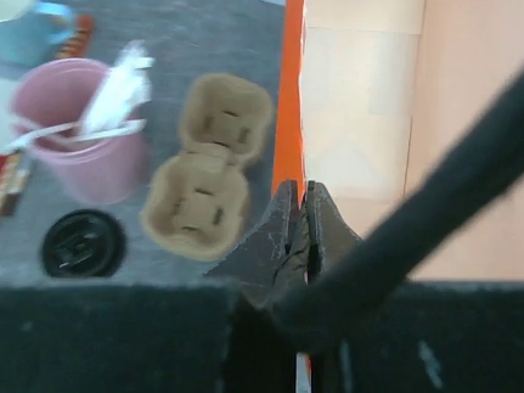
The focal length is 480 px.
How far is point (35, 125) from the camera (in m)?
0.441
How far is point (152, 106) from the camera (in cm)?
62.5
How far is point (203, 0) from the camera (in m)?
0.714
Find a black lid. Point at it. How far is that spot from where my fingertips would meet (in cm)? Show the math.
Where the fingertips would meet: pixel (304, 194), depth ~ 14.9 cm
Black lid: pixel (84, 245), depth ~ 51.2 cm
Ahead = object depth - fingertip depth = 51.2 - 14.9 = 36.3 cm
Right of the fingertips ~ -24.3 cm
Down from the fingertips ~ 10.7 cm
Distance = sqrt(ahead**2 + right**2 + down**2) = sqrt(36.3**2 + (-24.3)**2 + 10.7**2) = 45.0 cm
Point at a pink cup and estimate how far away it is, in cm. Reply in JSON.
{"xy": [100, 174], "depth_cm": 48.1}
